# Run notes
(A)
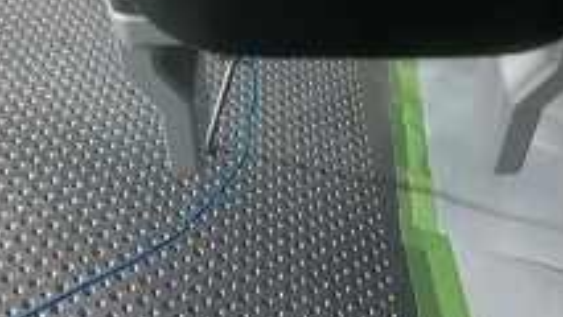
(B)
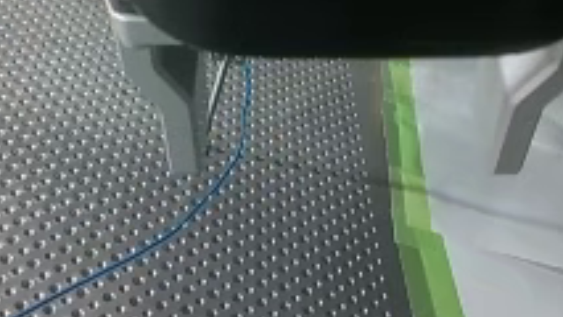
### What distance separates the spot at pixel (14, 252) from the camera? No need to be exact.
619 mm

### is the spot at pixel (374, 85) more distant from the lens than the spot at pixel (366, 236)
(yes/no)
yes

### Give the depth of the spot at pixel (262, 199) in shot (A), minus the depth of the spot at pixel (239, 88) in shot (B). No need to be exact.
-128 mm

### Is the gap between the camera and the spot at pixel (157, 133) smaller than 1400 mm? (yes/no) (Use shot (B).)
yes

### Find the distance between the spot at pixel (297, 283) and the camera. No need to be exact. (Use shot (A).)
679 mm

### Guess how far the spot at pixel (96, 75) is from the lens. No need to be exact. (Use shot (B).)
816 mm

